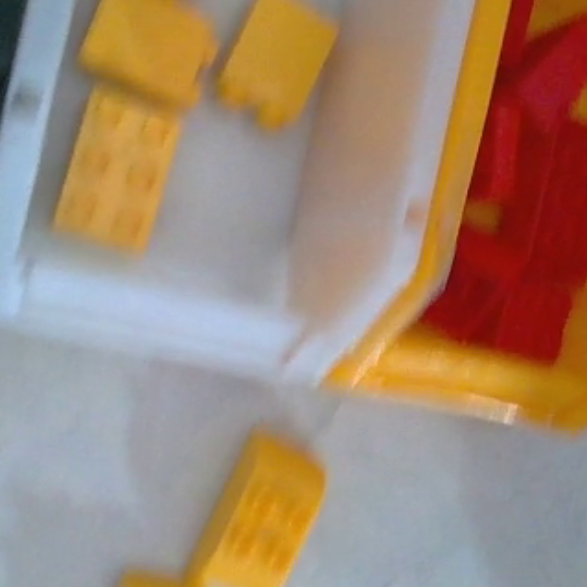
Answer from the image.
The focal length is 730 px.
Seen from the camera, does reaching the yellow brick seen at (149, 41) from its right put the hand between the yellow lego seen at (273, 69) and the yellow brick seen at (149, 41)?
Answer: yes
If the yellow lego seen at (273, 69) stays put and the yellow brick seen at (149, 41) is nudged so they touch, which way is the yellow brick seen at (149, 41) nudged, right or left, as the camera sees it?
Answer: right
